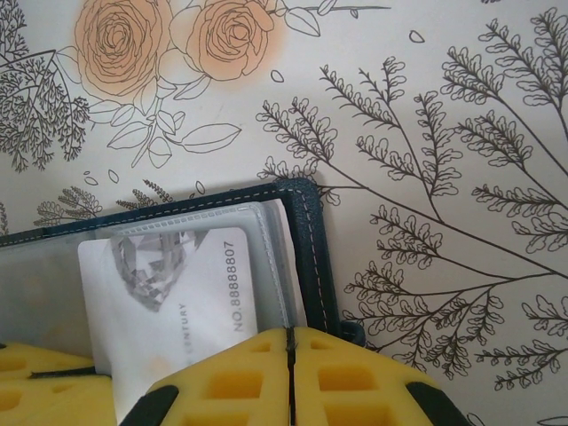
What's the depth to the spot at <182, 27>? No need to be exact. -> ~0.11 m
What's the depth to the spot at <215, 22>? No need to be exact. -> ~0.10 m
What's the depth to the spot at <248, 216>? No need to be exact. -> ~0.09 m
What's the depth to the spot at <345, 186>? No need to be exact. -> ~0.09 m
